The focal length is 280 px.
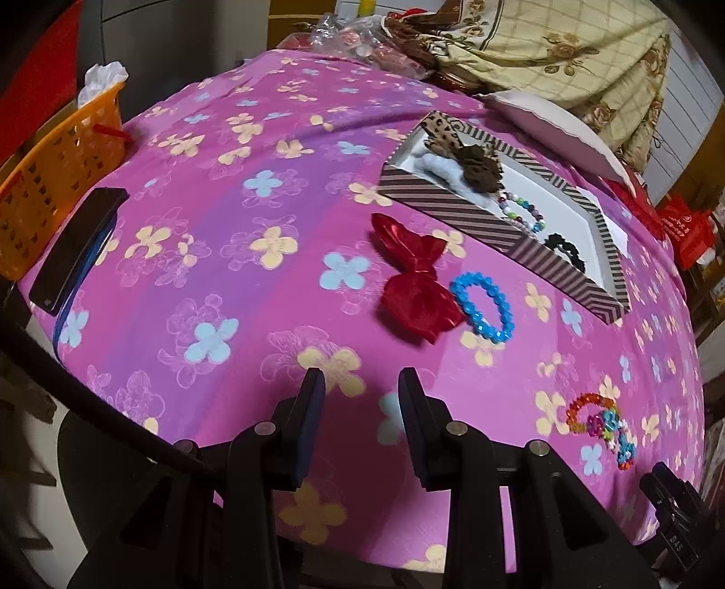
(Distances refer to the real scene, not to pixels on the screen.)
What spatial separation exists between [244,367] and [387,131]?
1.179 ft

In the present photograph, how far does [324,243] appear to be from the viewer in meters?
0.223

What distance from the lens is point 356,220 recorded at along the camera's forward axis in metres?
0.242

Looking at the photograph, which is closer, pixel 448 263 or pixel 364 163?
pixel 448 263

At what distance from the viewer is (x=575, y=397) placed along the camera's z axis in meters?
0.193

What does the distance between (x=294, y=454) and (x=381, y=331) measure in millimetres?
131

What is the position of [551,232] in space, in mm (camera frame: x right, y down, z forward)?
(251, -96, 301)

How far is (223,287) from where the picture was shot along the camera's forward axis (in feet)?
0.615

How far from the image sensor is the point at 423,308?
0.177 meters

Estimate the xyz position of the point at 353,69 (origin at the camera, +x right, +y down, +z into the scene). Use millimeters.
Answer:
(-24, -604, 526)

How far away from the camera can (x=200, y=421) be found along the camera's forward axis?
141 mm

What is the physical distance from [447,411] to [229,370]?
136 millimetres

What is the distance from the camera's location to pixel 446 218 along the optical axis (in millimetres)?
256

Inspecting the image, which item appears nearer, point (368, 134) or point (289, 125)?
point (289, 125)

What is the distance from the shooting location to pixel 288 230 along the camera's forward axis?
223 mm

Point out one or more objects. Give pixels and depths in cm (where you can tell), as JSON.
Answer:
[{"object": "dark phone", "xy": [77, 249]}, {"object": "orange basket", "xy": [55, 168]}, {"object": "striped tray", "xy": [458, 209], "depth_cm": 24.0}, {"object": "blue bead bracelet", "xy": [483, 306]}, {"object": "red bow", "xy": [415, 283], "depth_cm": 18.7}]

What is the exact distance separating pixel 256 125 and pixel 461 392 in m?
0.366

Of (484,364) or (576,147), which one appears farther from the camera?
(576,147)
